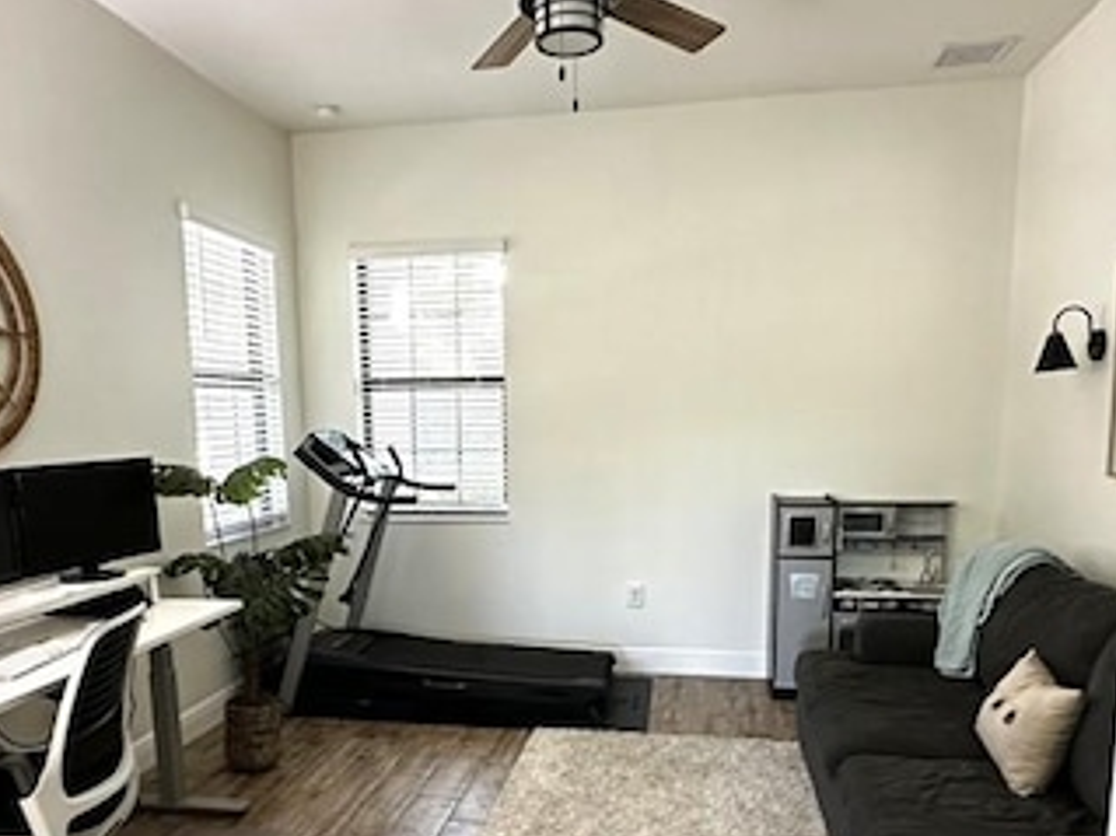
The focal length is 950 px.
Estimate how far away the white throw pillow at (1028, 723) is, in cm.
251.2
